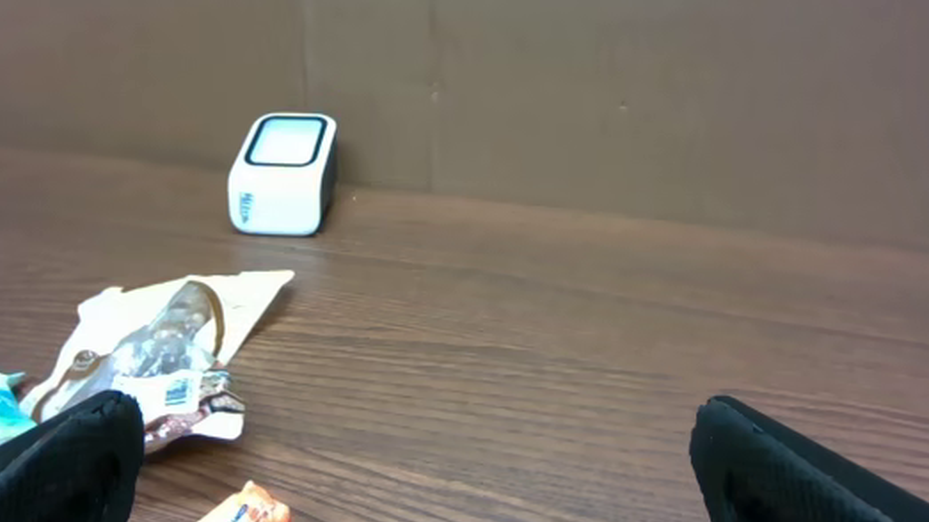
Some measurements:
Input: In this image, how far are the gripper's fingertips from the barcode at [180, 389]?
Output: about 26.1 centimeters
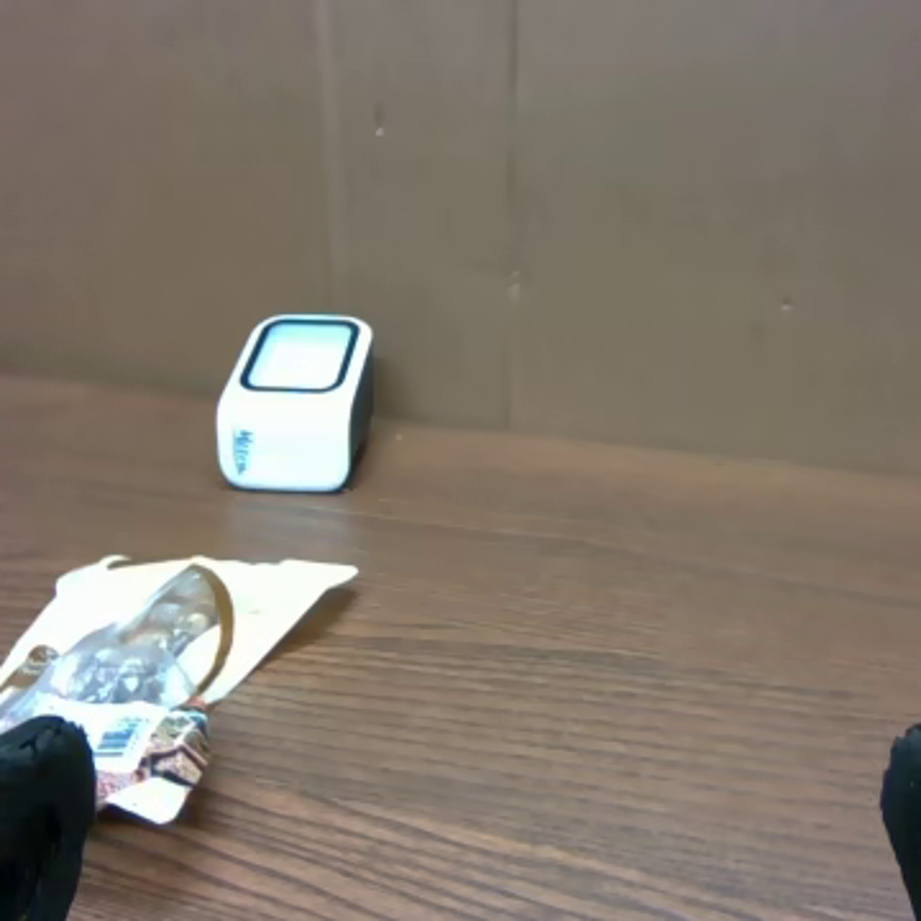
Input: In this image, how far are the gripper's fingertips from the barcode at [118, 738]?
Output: about 25.8 centimeters
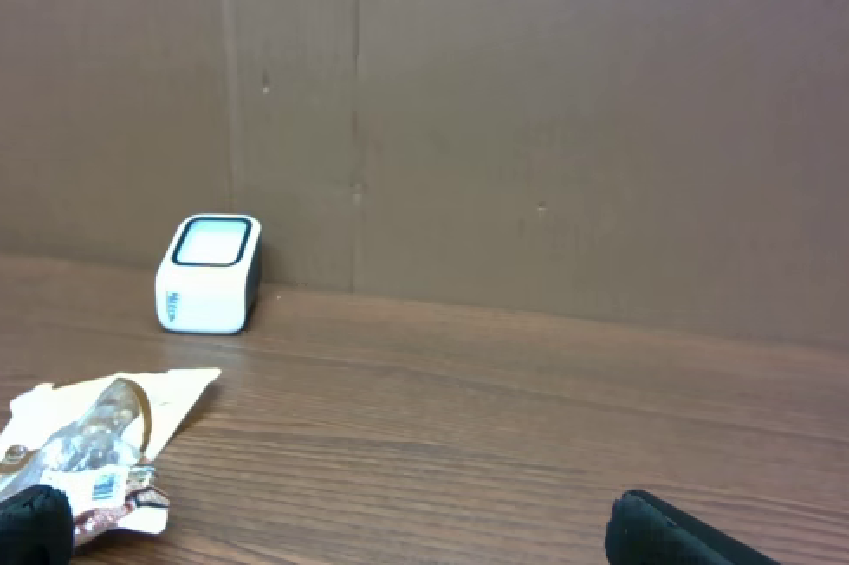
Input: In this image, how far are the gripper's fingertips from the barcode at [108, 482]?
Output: about 26.3 centimeters
